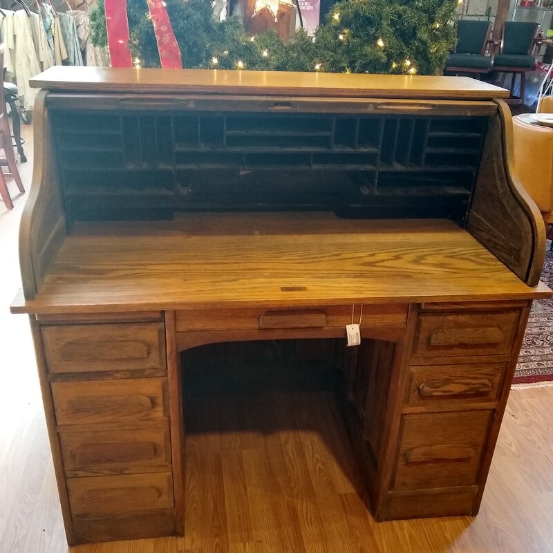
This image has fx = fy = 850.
nearer to lens (the surface at (144, 90) / the surface at (259, 366)): surface at (144, 90)
the surface at (444, 359) distance from viewpoint (metres): 2.5
distance from the surface at (144, 90) to the wooden drawer at (288, 319) (metres): 0.7
the wooden drawer at (288, 319) z distance from camera (metres): 2.3
